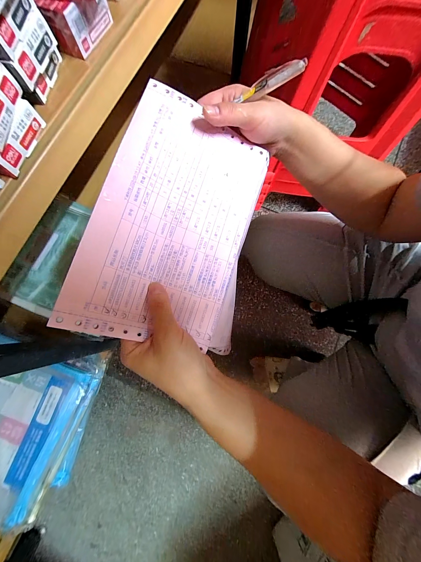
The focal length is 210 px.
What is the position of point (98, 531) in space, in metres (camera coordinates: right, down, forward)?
(-0.298, 0.664, 0.561)

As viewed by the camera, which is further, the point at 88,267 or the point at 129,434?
the point at 129,434

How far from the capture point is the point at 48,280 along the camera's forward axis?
0.488 m

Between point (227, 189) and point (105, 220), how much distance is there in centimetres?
12.8

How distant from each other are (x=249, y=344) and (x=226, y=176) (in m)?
0.521

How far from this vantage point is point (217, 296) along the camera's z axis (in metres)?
0.216

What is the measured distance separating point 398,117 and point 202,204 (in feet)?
1.596

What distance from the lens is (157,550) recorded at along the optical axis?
1.756 ft

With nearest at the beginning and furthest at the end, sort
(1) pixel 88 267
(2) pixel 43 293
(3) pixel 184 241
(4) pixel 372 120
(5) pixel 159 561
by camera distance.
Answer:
(1) pixel 88 267 < (3) pixel 184 241 < (2) pixel 43 293 < (5) pixel 159 561 < (4) pixel 372 120

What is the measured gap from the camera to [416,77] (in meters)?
0.360

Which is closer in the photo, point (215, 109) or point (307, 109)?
point (215, 109)

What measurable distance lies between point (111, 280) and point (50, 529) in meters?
0.831

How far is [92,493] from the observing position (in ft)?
1.896

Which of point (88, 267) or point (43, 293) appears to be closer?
point (88, 267)

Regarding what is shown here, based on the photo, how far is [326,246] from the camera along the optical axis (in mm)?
392

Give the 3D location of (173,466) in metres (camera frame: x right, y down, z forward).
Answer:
(-0.103, 0.509, 0.580)

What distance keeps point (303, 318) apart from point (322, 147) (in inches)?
20.24

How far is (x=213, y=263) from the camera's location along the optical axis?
0.719ft

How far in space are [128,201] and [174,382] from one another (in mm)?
163

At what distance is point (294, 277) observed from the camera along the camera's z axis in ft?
1.431

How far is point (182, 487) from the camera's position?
1.852ft

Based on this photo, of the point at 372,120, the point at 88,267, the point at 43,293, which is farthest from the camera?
the point at 372,120

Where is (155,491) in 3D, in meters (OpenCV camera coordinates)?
(-0.149, 0.564, 0.567)
